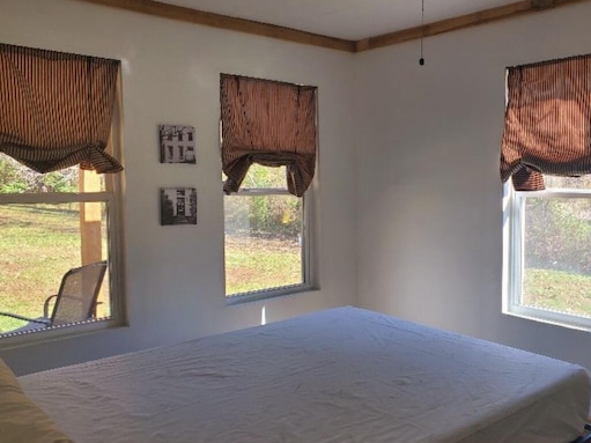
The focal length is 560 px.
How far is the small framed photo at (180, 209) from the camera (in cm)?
344.9
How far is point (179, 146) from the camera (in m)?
3.416
